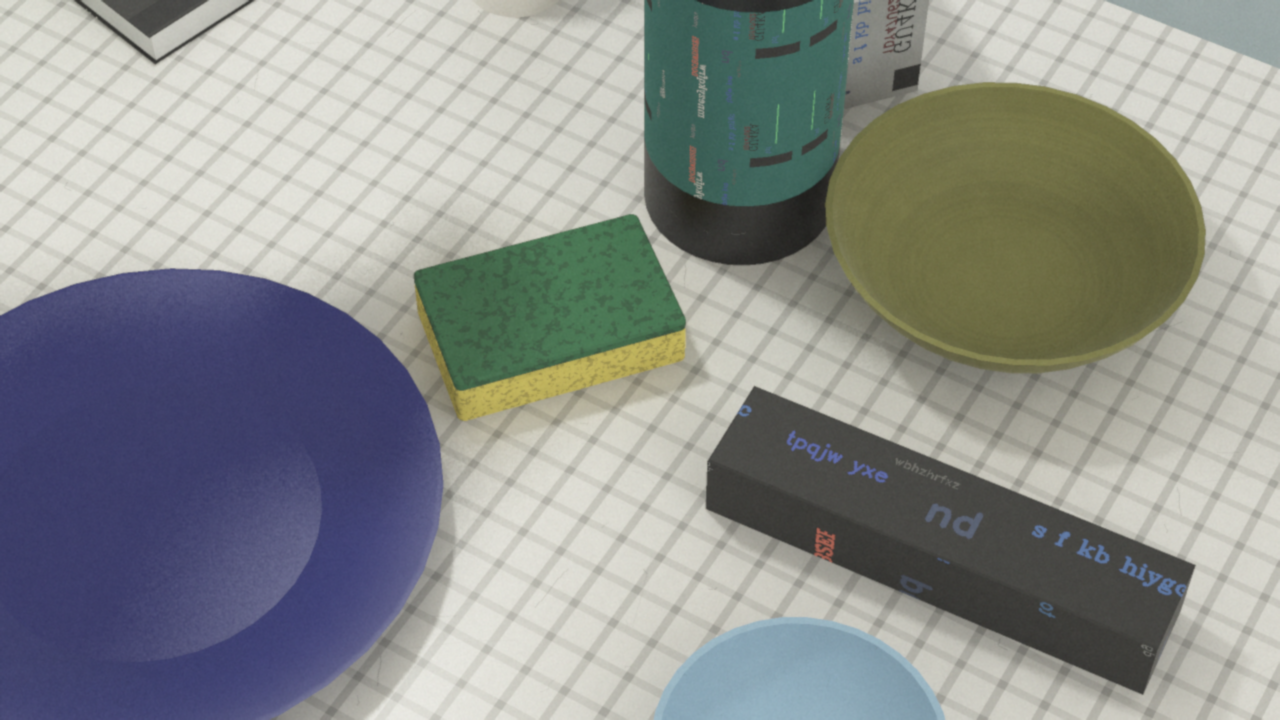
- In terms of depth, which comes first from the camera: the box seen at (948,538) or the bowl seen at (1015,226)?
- The box.
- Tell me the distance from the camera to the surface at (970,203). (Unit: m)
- 1.092m.
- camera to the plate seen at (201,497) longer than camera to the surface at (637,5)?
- No.
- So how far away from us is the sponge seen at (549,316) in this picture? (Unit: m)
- 1.022m.
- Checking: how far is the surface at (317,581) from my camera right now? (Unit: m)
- 0.963m.
